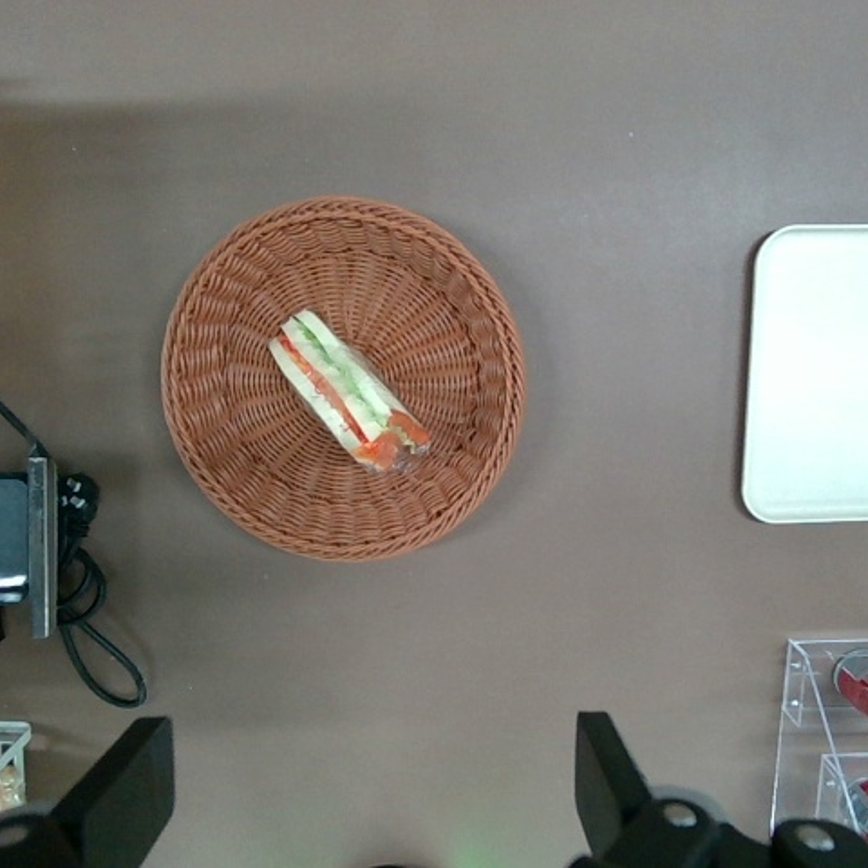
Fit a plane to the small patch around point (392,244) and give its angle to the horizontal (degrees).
approximately 60 degrees

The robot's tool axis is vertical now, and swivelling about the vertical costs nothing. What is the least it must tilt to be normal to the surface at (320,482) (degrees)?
approximately 9 degrees

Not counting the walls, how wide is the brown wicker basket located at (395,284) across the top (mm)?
approximately 276 mm

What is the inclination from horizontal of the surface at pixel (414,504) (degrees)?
approximately 43 degrees

